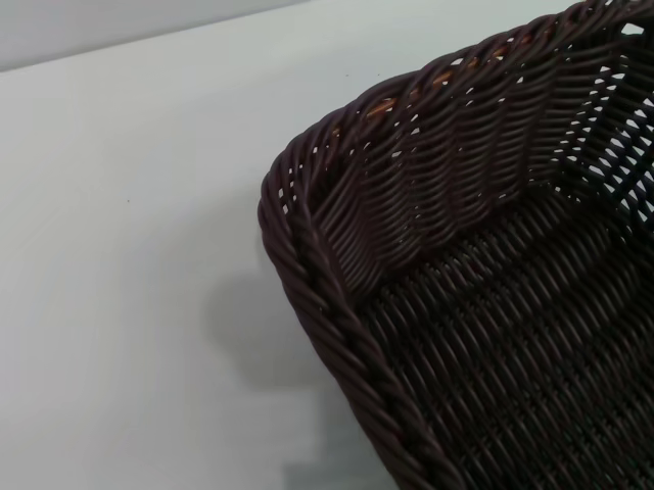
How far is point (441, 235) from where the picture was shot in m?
0.39

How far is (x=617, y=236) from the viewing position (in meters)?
0.40

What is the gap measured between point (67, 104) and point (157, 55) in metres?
0.07

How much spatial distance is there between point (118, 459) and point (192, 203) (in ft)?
0.54

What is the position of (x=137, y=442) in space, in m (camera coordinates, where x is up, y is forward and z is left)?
(-0.106, 0.342, 0.100)

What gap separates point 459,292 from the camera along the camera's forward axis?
1.255 ft

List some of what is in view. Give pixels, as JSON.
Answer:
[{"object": "basket", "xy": [337, 307]}]

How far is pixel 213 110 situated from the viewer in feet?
1.47

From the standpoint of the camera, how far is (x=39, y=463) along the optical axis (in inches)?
13.27

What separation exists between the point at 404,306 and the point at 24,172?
0.27 metres

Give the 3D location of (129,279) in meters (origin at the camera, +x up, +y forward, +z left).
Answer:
(-0.020, 0.387, 0.118)

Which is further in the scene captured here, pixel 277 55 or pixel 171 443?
pixel 277 55

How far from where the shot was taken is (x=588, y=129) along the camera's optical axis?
0.40 m

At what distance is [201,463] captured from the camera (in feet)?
1.11

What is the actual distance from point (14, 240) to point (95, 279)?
0.06 meters

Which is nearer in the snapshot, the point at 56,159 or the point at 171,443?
the point at 171,443

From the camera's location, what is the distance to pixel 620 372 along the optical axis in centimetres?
36.3

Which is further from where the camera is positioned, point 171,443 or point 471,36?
point 471,36
